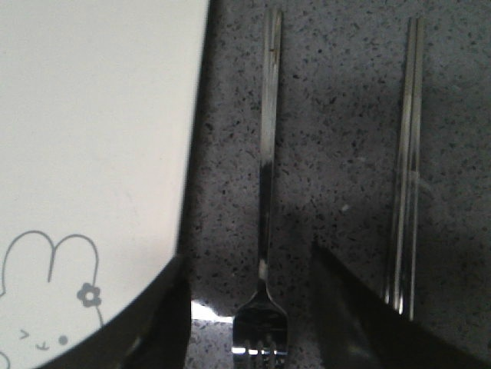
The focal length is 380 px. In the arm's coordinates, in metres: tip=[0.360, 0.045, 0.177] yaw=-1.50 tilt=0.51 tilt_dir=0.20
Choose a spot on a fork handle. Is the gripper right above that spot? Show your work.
Fork handle: pixel (273, 15)
Where the gripper would land: (261, 263)
Offset right in the image ≈ 0.009 m
Offset up in the image ≈ 0.122 m
Image right, in the arm's axes = (cos(yaw), sin(yaw)) = (cos(-1.50), sin(-1.50)) = (0.071, -0.997)
Image up, in the arm's axes = (-sin(yaw), cos(yaw)) = (0.997, 0.071)
Move = offset right × image right + offset up × image up = 0.009 × (0.071, -0.997) + 0.122 × (0.997, 0.071) = (0.122, 0.000) m
New position = tip + move = (0.360, 0.045) + (0.122, 0.000) = (0.482, 0.045) m
Length of the move = √(0.122² + 0.000²) = 0.122 m
Lined up (within 0.02 m)? 0.122 ≥ 0.02, so no
